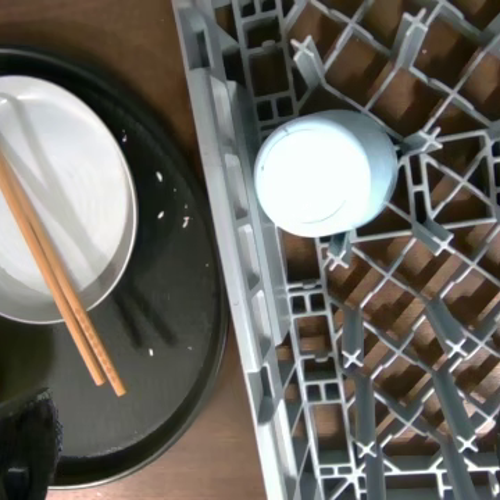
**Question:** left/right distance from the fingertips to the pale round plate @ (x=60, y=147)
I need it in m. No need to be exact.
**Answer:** 0.16m to the left.

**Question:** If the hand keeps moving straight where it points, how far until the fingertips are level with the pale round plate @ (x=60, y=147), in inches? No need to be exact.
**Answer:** About 11in.

